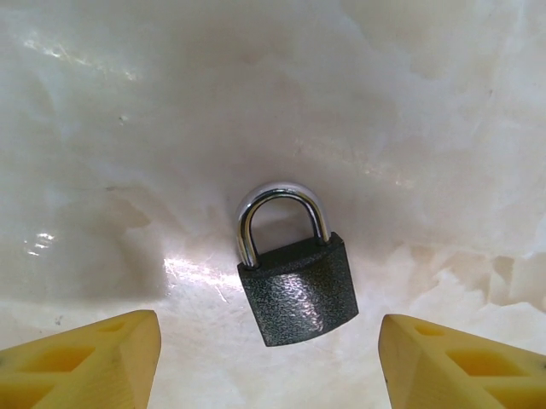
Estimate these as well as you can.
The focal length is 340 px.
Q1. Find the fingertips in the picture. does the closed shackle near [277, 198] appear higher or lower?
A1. higher

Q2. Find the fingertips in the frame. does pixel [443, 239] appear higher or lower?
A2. higher

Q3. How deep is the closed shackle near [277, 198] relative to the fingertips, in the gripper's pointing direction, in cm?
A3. 2.1 centimeters

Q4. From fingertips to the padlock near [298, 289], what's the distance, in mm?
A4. 14 millimeters

